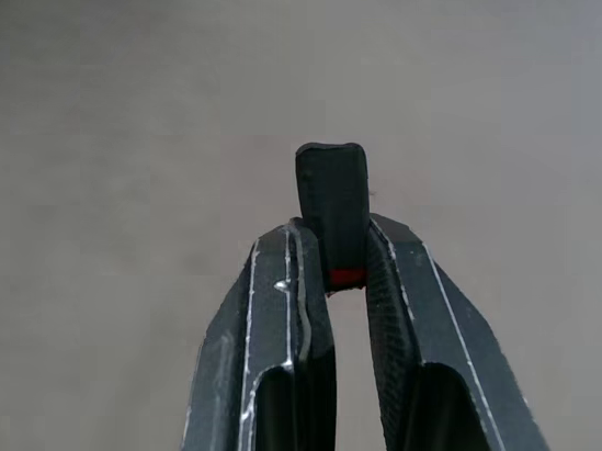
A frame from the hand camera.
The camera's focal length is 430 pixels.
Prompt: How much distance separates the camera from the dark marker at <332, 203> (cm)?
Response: 9.3 centimetres from the camera.

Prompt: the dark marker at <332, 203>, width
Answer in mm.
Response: The dark marker at <332, 203>: about 14 millimetres.

